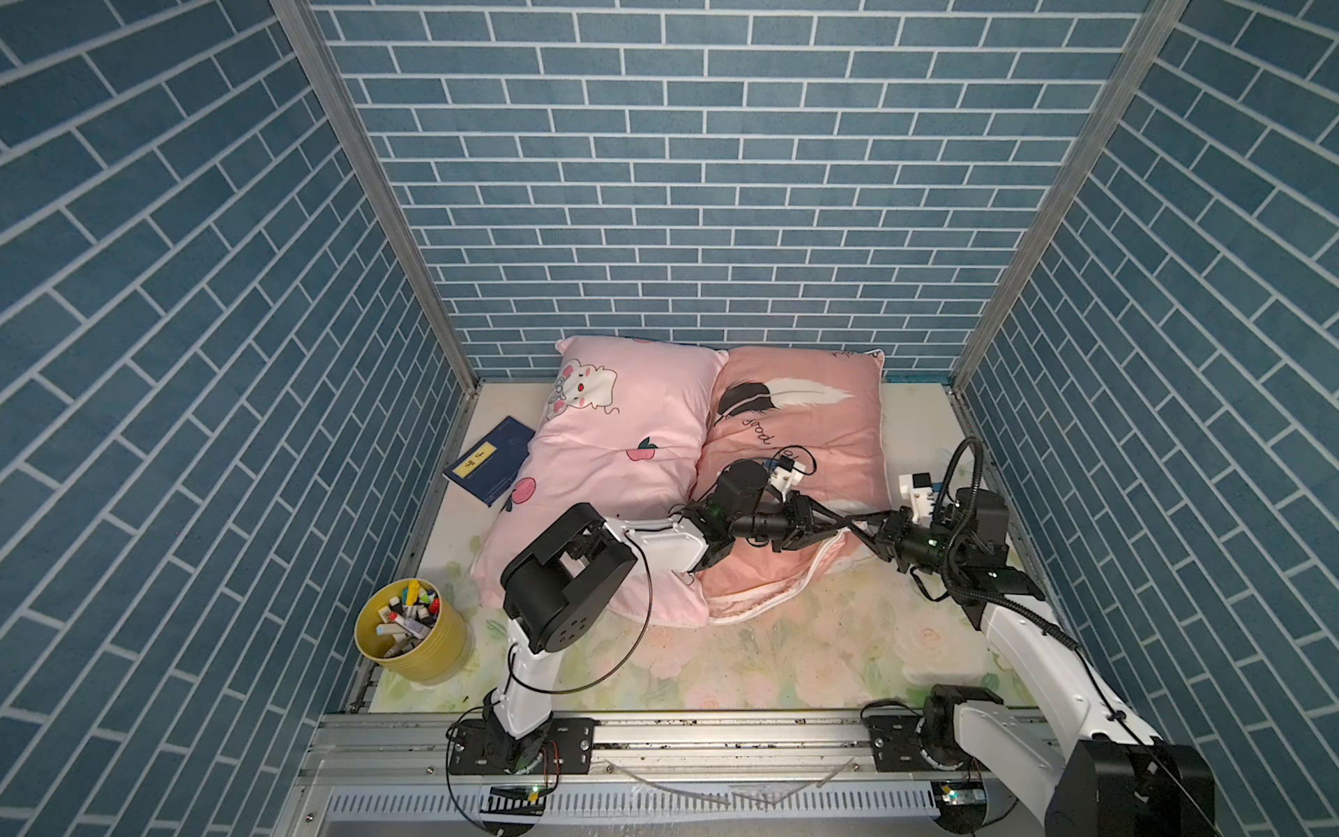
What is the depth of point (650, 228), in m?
0.97
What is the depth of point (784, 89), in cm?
79.4
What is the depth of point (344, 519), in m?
0.83
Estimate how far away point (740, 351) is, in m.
1.18
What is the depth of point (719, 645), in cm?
84.9
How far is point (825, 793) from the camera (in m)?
0.72
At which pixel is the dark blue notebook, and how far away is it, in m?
(492, 464), 1.075 m
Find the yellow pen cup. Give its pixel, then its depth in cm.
(404, 628), 73.8 cm
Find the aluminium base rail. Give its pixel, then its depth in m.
(806, 773), 0.737 m
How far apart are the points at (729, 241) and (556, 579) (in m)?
0.73
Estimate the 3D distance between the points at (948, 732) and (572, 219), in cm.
100.3
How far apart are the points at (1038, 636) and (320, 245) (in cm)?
107.5
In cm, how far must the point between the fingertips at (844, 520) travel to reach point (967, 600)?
22.8
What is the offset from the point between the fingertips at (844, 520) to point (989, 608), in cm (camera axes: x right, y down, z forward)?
9.8, 5.7, -23.1
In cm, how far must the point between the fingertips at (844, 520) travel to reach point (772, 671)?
26.7
